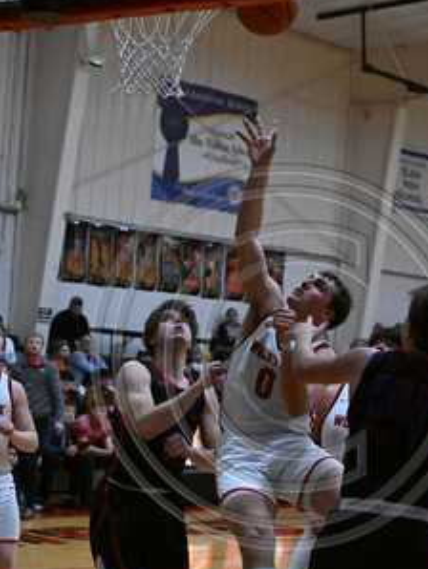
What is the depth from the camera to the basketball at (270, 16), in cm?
482.0
